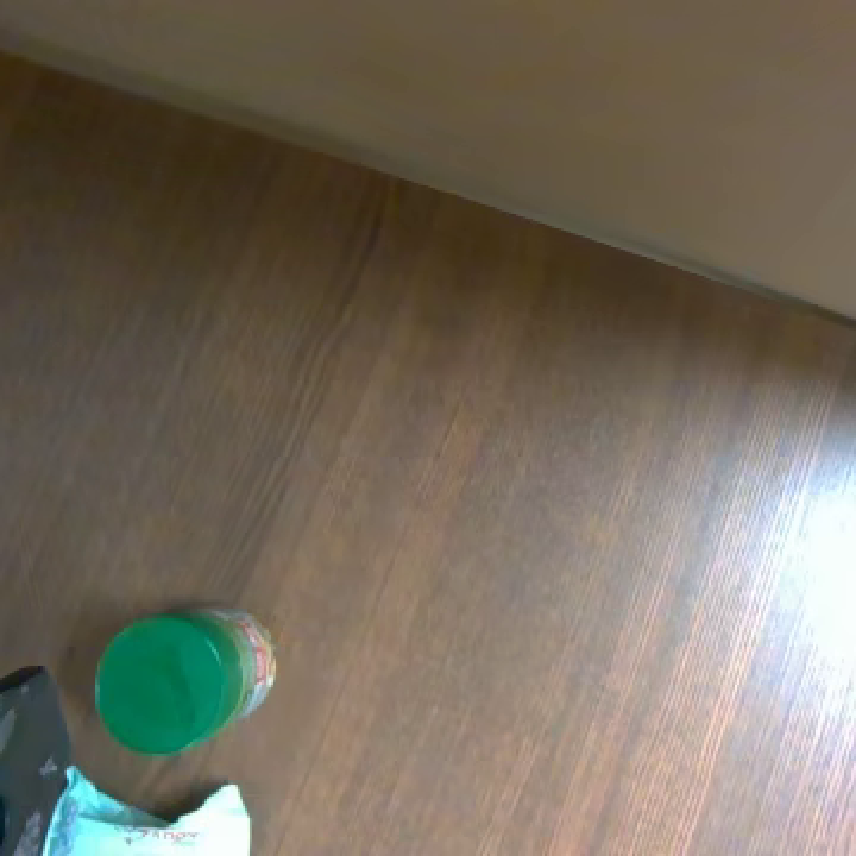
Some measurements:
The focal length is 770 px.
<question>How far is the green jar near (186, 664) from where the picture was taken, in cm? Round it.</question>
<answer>about 37 cm</answer>
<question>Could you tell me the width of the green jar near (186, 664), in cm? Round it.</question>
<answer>about 6 cm</answer>
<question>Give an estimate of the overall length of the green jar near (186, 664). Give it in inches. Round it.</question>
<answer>about 4 in</answer>
